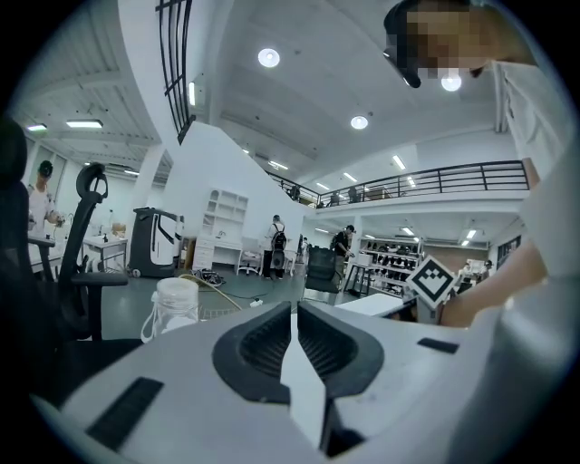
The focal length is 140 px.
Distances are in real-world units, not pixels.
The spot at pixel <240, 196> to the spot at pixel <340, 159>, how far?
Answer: It's about 552 cm.
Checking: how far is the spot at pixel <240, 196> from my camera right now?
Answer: Roughly 326 cm from the viewpoint.
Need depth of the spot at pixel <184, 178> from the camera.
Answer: I'd say 263 cm.
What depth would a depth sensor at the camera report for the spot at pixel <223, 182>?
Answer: I'd estimate 310 cm.
